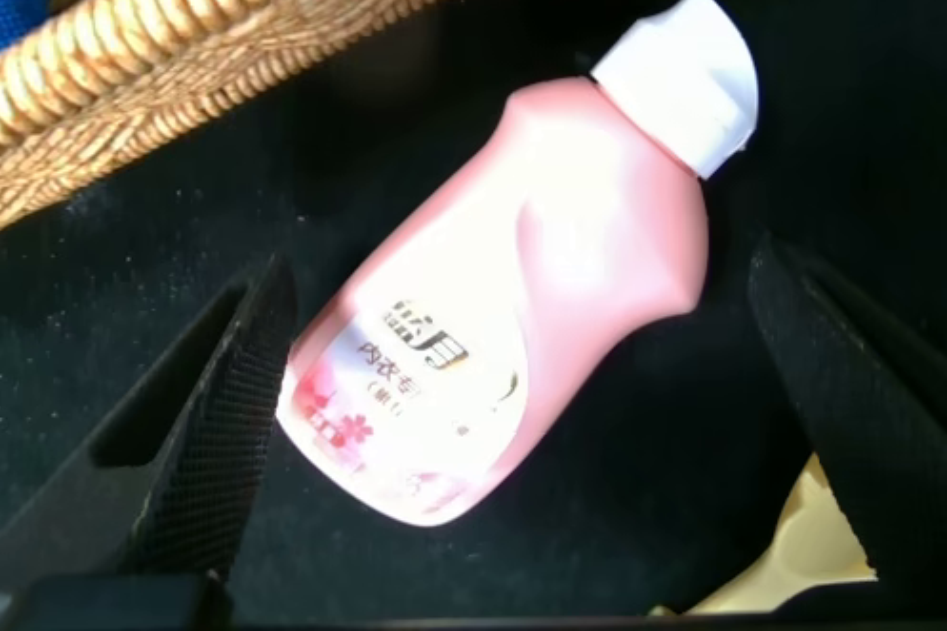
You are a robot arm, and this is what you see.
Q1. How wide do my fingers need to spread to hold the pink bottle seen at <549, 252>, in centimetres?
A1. 4.4 cm

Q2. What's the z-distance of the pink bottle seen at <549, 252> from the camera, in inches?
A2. 4.3 in

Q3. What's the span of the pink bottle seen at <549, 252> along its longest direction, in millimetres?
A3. 111 mm

